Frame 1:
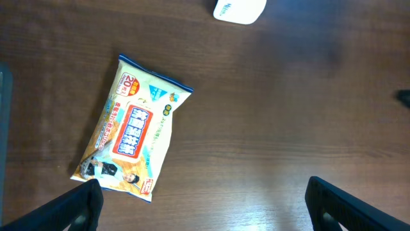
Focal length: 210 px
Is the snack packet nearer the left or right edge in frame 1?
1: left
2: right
1
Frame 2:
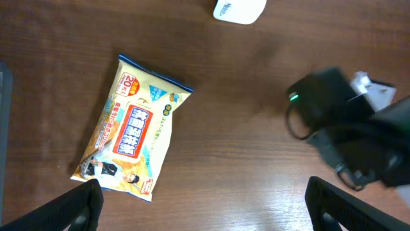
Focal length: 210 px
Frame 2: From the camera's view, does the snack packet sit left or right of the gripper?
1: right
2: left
2
